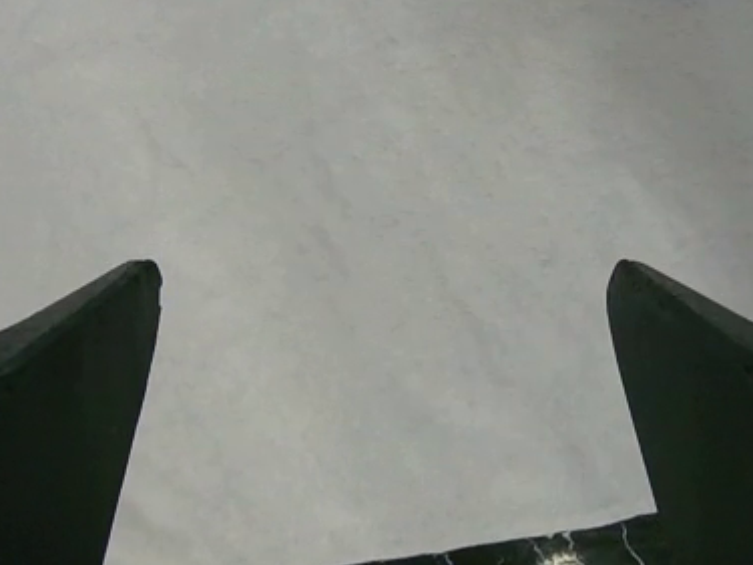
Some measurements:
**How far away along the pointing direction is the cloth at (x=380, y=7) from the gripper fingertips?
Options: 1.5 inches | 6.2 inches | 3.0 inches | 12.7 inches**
6.2 inches

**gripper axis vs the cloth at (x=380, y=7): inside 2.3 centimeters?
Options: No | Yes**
No

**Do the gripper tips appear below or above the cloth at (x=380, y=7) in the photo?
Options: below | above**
below

